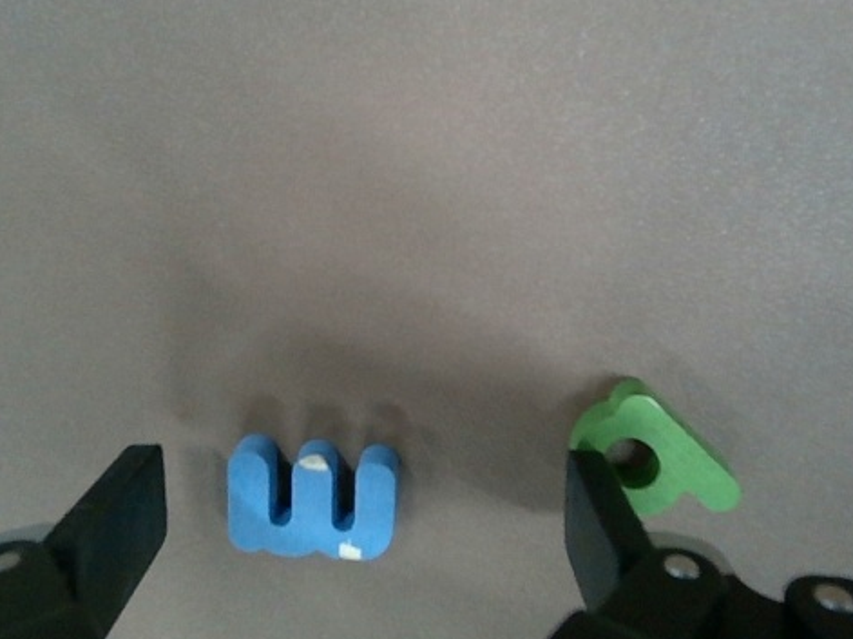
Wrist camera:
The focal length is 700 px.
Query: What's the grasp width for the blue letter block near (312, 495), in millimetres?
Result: 24 millimetres.
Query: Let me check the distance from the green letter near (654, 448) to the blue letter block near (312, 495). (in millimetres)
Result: 71 millimetres.
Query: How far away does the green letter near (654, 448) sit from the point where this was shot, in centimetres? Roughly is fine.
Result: 14 centimetres.
